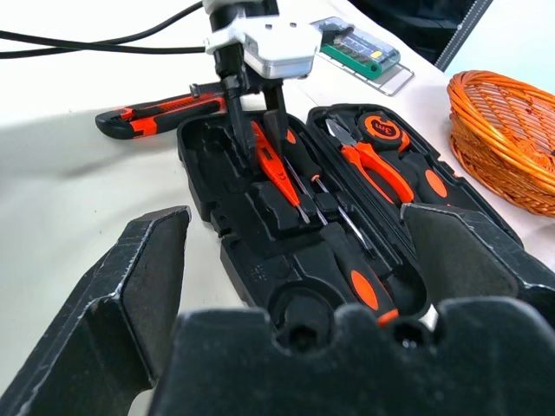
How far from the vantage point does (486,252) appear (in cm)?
6.5

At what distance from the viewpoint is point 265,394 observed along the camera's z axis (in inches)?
1.59

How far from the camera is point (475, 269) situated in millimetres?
68

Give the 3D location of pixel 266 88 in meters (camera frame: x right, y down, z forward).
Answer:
(-0.006, -0.098, 0.284)

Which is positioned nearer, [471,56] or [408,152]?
[408,152]

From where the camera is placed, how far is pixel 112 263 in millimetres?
64

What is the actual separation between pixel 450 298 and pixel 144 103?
327mm

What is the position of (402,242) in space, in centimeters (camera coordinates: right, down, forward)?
(10.8, 2.9, 28.6)

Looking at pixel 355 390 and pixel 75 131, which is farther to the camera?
pixel 75 131

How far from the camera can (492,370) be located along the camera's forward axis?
0.136 feet

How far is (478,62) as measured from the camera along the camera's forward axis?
71.7 cm

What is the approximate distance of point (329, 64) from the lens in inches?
21.32

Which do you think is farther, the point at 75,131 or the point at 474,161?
the point at 474,161

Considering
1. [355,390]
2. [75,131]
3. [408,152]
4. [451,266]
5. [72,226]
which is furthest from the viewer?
[408,152]

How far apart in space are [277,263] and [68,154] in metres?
0.198

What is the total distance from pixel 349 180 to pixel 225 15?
0.173 metres

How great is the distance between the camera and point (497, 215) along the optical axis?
313 millimetres

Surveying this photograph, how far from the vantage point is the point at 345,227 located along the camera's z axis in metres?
0.291

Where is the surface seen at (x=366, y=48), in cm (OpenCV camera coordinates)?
(15.1, -25.9, 55.3)

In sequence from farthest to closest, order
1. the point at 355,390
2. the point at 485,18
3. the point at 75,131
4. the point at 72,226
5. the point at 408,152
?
1. the point at 485,18
2. the point at 408,152
3. the point at 75,131
4. the point at 72,226
5. the point at 355,390

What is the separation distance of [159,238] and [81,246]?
0.195m

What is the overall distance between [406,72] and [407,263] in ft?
1.447

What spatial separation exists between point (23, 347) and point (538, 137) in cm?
61.5
